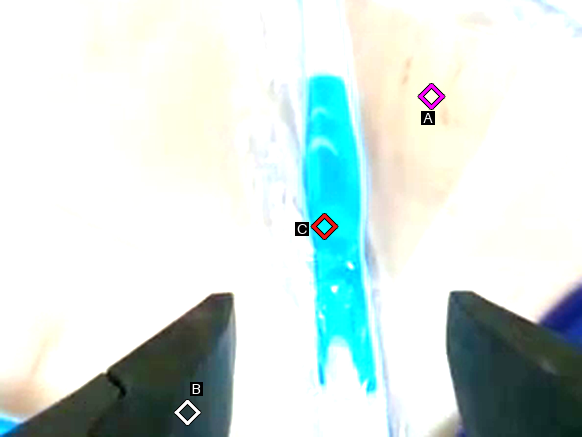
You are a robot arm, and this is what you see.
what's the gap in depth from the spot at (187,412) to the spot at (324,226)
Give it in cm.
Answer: 5.1
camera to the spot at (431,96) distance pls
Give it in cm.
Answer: 11.9
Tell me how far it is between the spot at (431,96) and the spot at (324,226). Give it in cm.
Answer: 3.2
